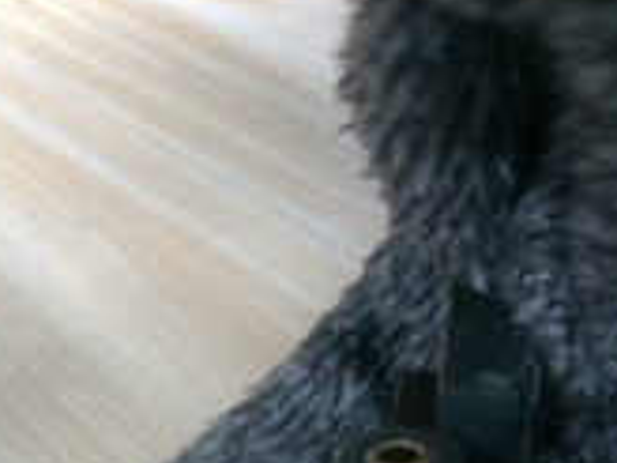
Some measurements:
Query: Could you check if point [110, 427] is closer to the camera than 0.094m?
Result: no
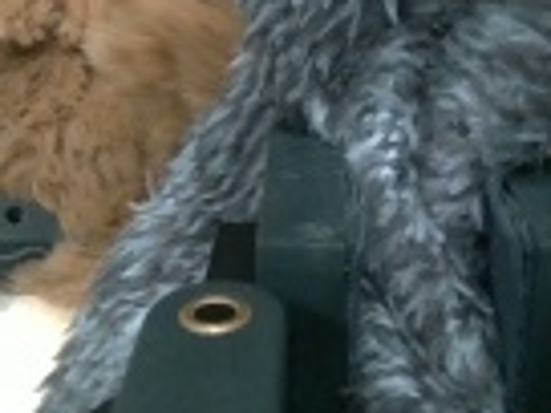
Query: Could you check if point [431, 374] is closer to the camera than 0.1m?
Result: yes
